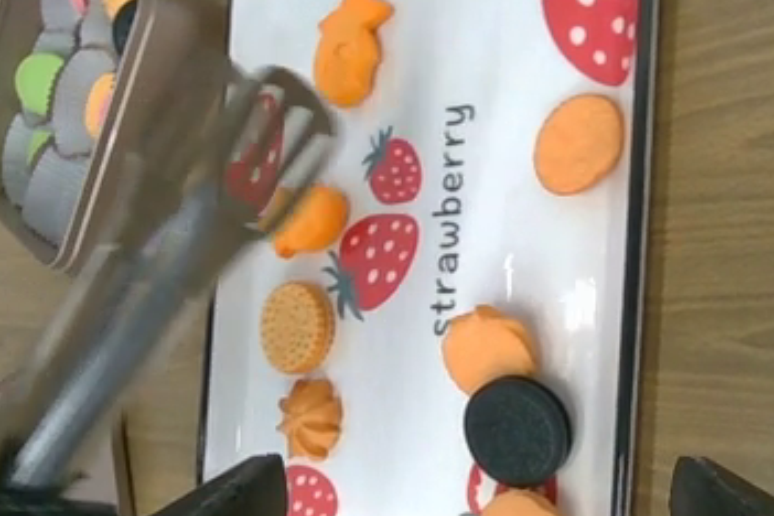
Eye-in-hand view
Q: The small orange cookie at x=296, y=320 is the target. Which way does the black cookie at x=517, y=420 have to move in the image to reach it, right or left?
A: left
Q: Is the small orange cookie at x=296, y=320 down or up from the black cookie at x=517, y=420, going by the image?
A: up
